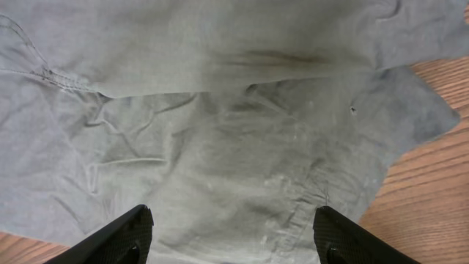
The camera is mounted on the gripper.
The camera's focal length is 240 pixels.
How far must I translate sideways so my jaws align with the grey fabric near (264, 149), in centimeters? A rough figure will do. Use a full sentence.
The side offset from the fingertips to the grey fabric near (264, 149) works out to 3 cm to the right.
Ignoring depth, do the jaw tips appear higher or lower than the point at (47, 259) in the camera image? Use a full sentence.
The jaw tips are higher in the camera image.
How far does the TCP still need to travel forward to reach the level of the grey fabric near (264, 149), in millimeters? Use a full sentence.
The approach depth from the fingertips to the grey fabric near (264, 149) is about 114 mm.
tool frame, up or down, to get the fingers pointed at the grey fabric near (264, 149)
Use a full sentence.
For pointing at the grey fabric near (264, 149), the required vertical shift in the tool frame is down.
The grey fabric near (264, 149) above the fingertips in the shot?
Yes.
